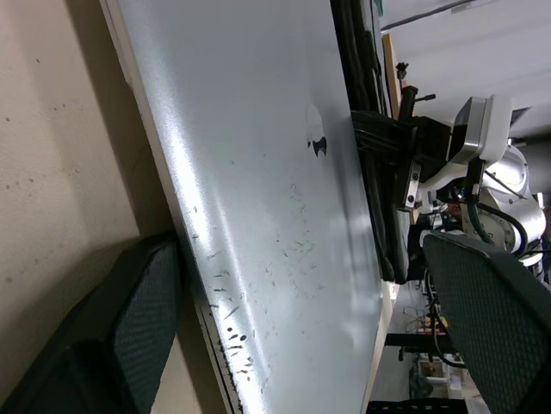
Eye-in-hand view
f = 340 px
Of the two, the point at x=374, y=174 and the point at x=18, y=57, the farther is the point at x=374, y=174.
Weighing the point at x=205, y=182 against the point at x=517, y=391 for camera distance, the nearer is the point at x=517, y=391.
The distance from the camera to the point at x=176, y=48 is 81 millimetres.
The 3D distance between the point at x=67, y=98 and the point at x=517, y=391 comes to 111 millimetres.
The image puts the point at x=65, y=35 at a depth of 77 millimetres.
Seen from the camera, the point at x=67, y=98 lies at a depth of 77 millimetres.
